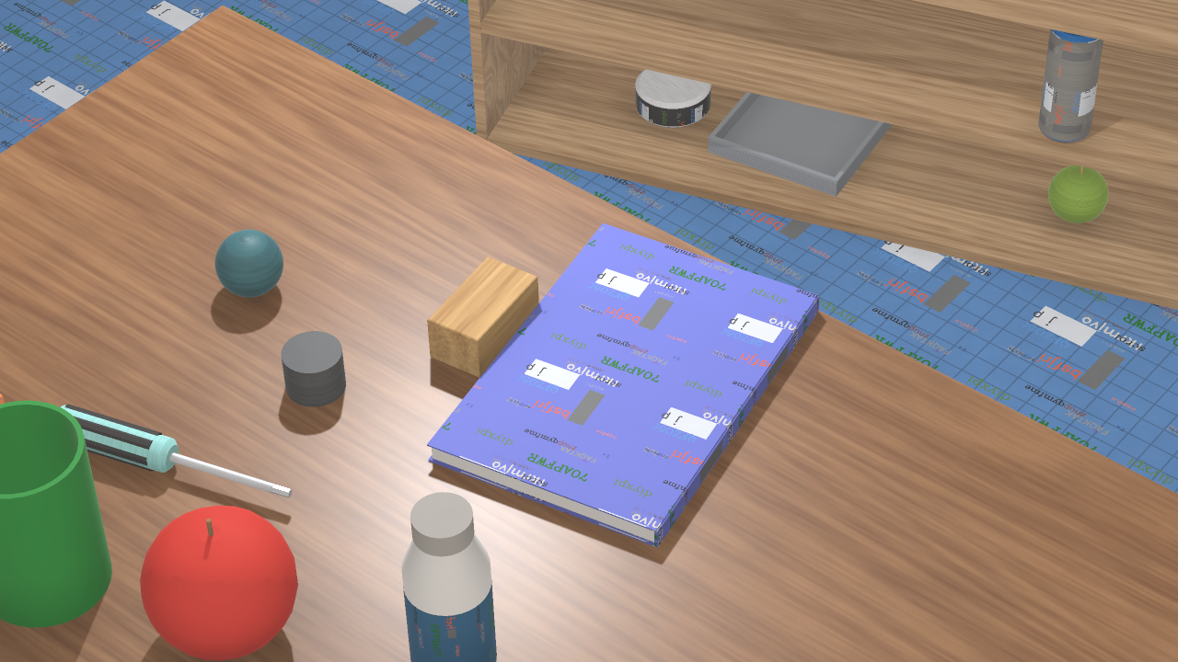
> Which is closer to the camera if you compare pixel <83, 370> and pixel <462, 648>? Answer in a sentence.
Of pixel <83, 370> and pixel <462, 648>, the camera is closer to pixel <462, 648>.
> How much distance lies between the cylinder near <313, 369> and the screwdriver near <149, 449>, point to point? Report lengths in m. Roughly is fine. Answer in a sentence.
A straight line from the cylinder near <313, 369> to the screwdriver near <149, 449> would be 0.1 meters long.
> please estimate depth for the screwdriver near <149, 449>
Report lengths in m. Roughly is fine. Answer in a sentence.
The depth of the screwdriver near <149, 449> is 1.4 meters.
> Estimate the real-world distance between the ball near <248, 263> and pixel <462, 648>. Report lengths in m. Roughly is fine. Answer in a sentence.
A string stretched from the ball near <248, 263> to pixel <462, 648> would measure 0.3 meters.
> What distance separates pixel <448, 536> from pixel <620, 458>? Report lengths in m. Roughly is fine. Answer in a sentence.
The distance separating pixel <448, 536> and pixel <620, 458> is roughly 0.2 meters.
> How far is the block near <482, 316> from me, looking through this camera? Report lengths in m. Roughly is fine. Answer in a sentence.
From the lens, the block near <482, 316> is about 1.5 meters away.
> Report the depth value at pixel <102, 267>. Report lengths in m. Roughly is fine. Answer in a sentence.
Measured from the camera, pixel <102, 267> is 1.6 meters away.
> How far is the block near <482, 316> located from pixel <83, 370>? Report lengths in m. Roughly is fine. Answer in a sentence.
The Euclidean distance from the block near <482, 316> to pixel <83, 370> measures 0.2 meters.
